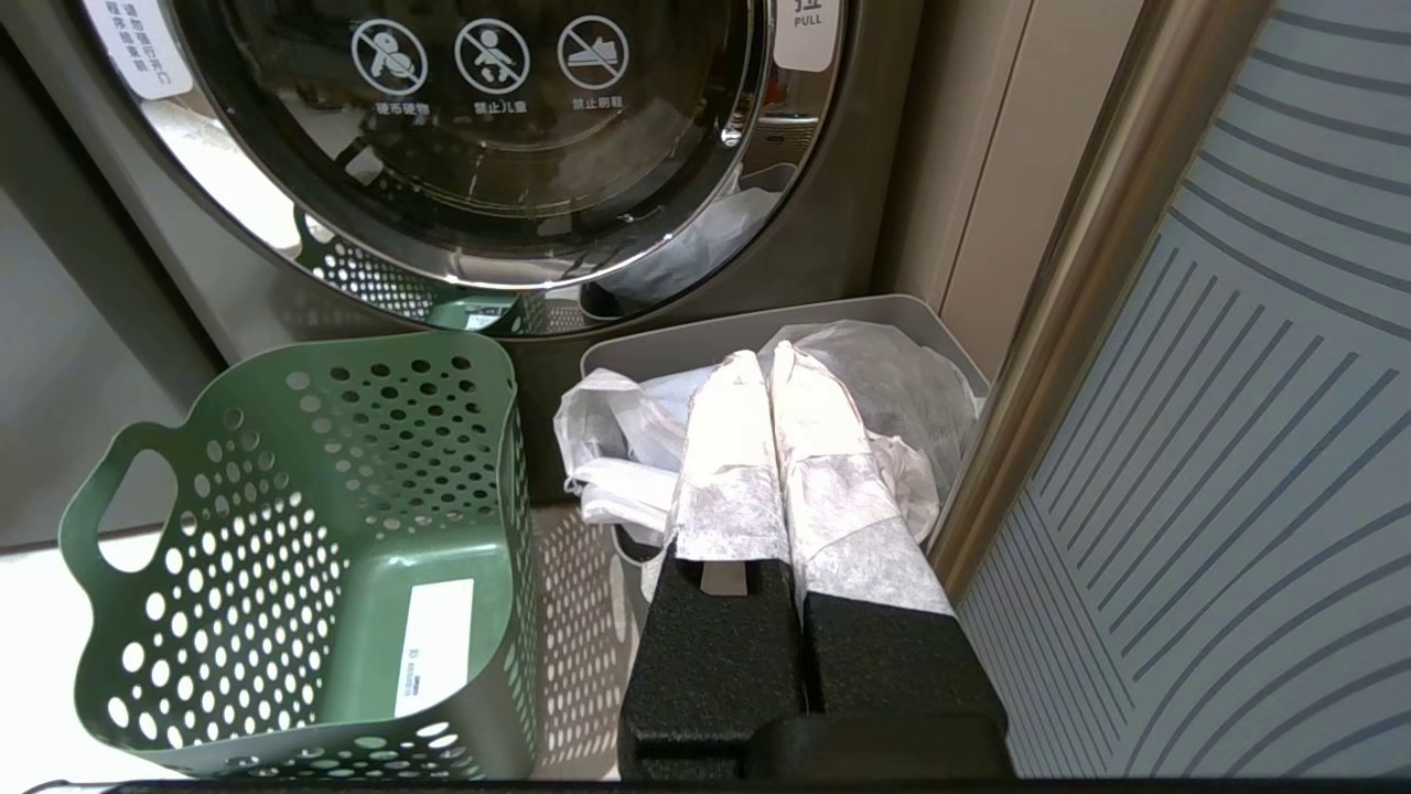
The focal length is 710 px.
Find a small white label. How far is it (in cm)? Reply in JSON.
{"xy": [433, 671], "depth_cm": 75.7}
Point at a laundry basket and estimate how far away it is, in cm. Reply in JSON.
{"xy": [311, 648], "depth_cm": 73.1}
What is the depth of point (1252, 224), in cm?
24.0
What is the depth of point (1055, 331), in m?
0.32
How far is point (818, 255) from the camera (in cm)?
69.0
